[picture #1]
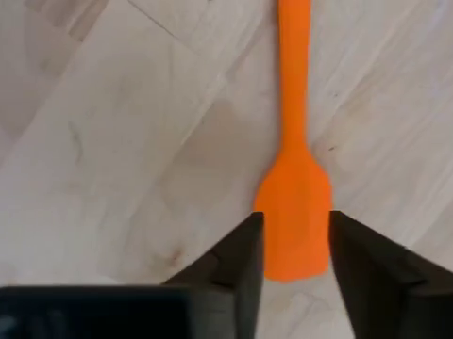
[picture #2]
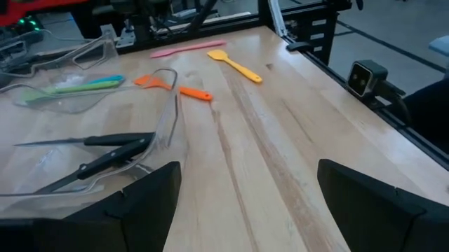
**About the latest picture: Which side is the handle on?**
left

